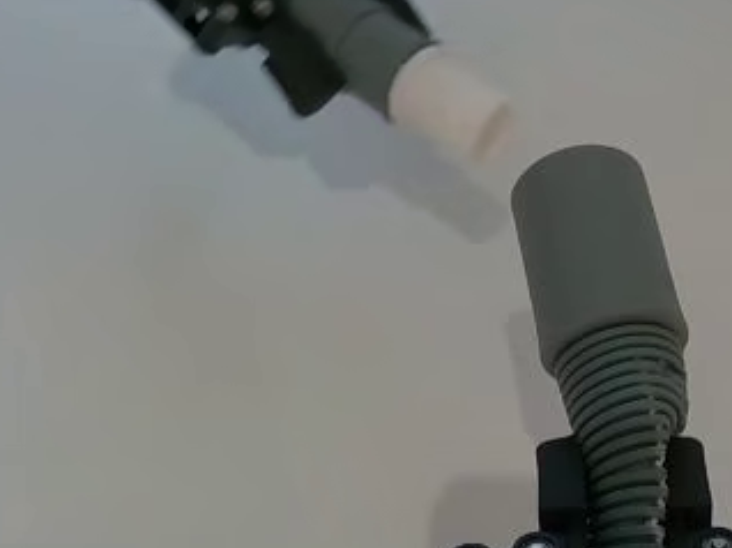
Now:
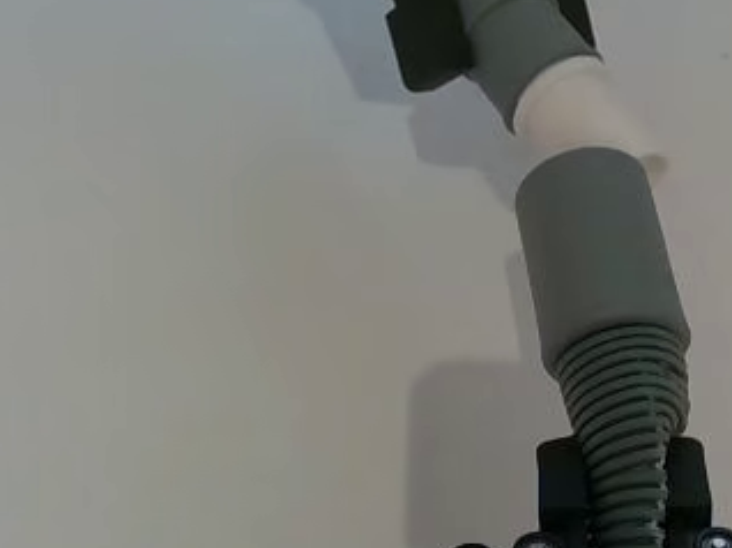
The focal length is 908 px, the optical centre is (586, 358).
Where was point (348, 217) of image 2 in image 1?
[197, 308]
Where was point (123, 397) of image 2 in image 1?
out of view
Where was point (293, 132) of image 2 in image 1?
[138, 238]
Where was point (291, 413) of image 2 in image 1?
[150, 498]
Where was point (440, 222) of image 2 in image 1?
[288, 300]
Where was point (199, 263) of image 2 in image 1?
[50, 371]
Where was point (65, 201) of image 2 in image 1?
out of view
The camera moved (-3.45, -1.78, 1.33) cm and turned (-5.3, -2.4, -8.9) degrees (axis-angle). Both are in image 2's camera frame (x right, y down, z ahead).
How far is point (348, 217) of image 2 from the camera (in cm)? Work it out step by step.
Match in image 1: (197, 308)
Lens distortion: small
With the camera's turn undone = (197, 308) rotated by (5.3, 2.4, 8.9) degrees = (255, 168)
Disparity in x = 255 − 348 = -93 px
Pixels from centre = 255 − 586 = -331 px
Depth = (focal length × move right − pixels from centre × move ahead) / disparity = (908 × (-3.45) − (-331) × 1.33) / (-93) = (-3132.6 − (-440.23)) / (-93) = -2692.37 / (-93) = 29.0 cm
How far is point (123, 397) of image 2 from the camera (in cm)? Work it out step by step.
Match in image 1: out of view, so can't triangulate
Estimated depth ≈ 24.0 cm
